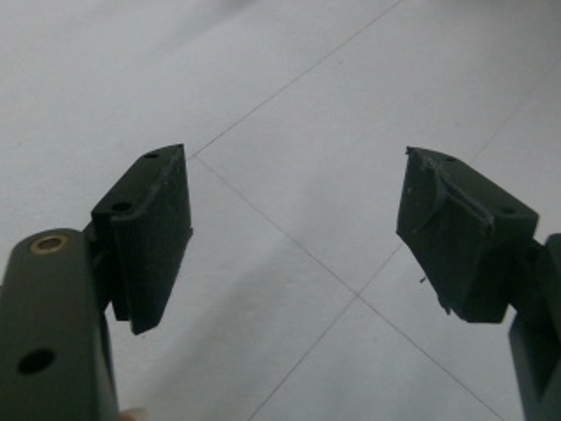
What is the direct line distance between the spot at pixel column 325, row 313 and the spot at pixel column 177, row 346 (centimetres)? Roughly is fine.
5
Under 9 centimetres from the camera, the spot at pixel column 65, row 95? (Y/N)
N
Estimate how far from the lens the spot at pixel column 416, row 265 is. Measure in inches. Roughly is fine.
6
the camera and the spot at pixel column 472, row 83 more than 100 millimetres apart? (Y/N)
Y
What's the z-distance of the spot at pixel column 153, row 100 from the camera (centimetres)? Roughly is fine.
19
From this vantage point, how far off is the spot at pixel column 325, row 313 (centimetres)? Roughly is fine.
14
